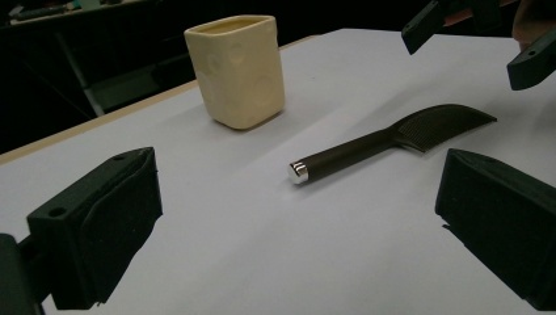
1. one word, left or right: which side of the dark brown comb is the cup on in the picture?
Left
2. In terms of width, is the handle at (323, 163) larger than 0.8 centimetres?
Yep
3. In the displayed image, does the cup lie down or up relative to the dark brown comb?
Up
